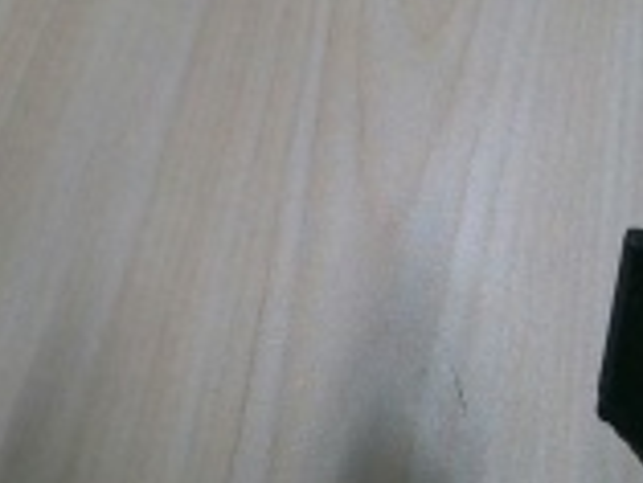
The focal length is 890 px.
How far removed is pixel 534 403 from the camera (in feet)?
0.45

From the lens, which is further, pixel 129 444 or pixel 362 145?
pixel 362 145

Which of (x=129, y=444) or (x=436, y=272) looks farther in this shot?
(x=436, y=272)

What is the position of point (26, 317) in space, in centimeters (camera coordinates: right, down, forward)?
(-4.2, 1.1, 12.2)

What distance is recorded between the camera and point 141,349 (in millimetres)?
125

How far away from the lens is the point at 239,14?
5.99 inches

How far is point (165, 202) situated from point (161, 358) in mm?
25

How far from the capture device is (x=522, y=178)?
0.15 metres

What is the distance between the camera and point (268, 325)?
131 millimetres

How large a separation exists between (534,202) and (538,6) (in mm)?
41

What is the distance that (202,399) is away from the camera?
12.4cm

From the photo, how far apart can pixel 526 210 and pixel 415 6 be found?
0.139ft

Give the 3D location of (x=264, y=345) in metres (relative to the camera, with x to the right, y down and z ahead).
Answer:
(-0.009, 0.015, 0.129)

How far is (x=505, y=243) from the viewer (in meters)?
0.15

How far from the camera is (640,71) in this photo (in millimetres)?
169

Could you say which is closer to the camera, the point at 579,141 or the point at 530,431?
the point at 530,431

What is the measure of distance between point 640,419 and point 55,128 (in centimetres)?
9.1

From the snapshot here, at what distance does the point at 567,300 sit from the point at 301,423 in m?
0.05

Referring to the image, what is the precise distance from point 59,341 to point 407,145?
0.07 m

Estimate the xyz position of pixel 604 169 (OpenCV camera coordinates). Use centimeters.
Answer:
(4.7, -1.2, 15.7)

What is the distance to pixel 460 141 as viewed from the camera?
15.3 centimetres
